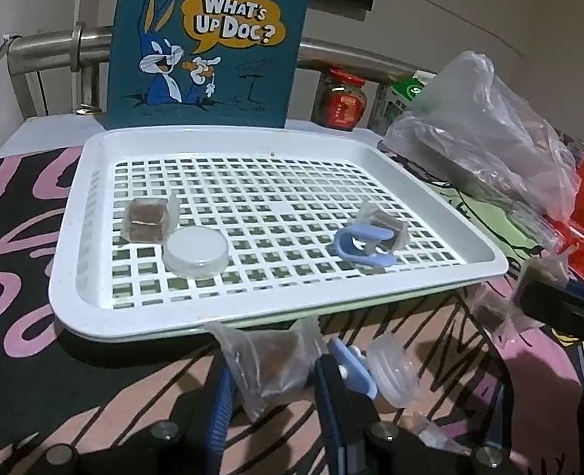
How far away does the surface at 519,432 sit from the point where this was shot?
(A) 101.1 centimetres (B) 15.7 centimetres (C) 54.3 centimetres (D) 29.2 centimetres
(B)
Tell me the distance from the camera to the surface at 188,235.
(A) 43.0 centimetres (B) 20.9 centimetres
(B)
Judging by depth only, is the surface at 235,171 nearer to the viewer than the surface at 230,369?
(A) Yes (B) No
(B)
